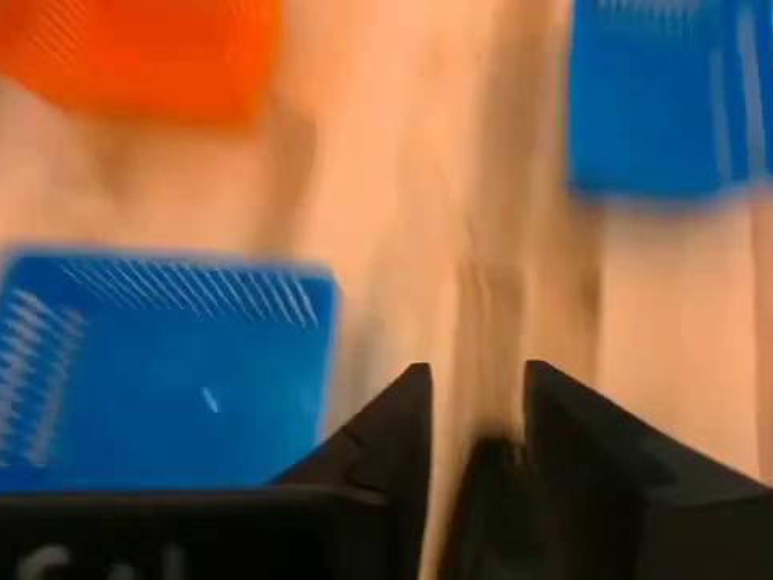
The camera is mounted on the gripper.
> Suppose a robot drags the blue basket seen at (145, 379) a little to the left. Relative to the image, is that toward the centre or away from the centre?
Away from the centre
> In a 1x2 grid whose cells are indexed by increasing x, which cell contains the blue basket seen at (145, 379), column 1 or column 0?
Column 0
